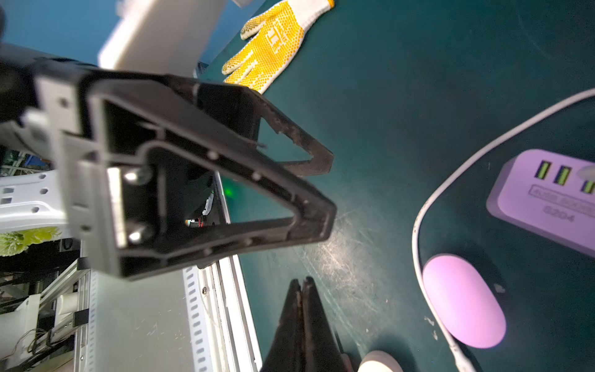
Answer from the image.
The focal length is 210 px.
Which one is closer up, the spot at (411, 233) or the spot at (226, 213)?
The spot at (411, 233)
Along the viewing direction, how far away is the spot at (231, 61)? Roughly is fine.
40 centimeters
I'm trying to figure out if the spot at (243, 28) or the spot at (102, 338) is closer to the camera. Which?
The spot at (243, 28)
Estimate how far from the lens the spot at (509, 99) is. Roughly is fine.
18 centimeters
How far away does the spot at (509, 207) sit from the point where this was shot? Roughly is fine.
15 centimeters
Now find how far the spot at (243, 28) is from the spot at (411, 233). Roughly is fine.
43 centimeters
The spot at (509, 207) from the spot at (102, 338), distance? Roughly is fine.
73 centimeters
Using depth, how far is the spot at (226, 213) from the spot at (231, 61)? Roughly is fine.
27 centimeters
